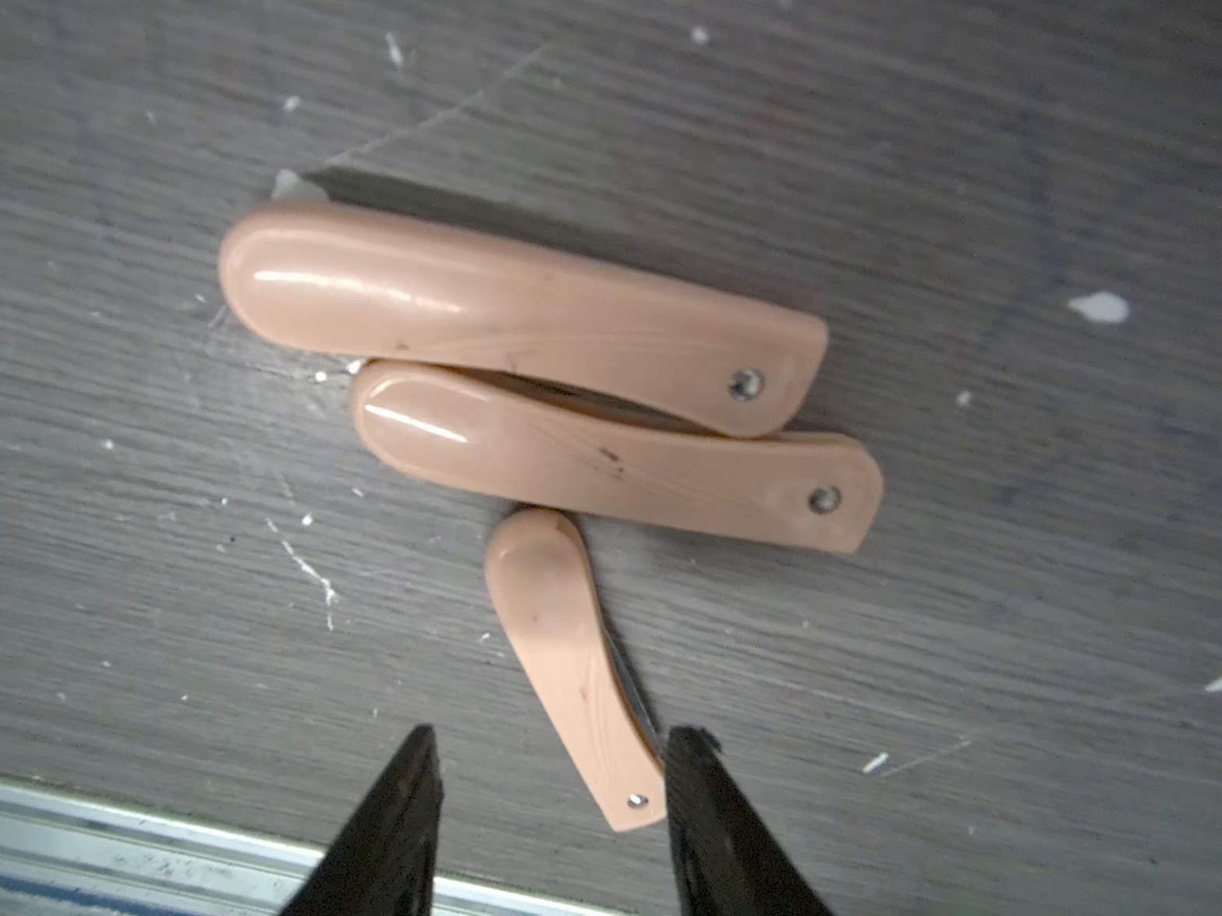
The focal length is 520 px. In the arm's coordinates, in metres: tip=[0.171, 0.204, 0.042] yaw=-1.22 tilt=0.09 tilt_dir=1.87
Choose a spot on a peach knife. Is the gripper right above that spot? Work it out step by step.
Peach knife: pixel (351, 281)
Spot straight below the gripper: (582, 649)
Gap right in the image ≈ -0.037 m
Gap up in the image ≈ 0.073 m
Image right, in the arm's axes = (cos(yaw), sin(yaw)) = (cos(-1.22), sin(-1.22)) = (0.344, -0.939)
Image up, in the arm's axes = (-sin(yaw), cos(yaw)) = (0.939, 0.344)
Move = gap right × image right + gap up × image up = -0.037 × (0.344, -0.939) + 0.073 × (0.939, 0.344) = (0.056, 0.060) m
Target = tip + move = (0.171, 0.204) + (0.056, 0.060) = (0.227, 0.264) m
Length of the move = √(0.056² + 0.060²) = 0.082 m
Lined up (within 0.02 m)? 0.082 ≥ 0.02, so no
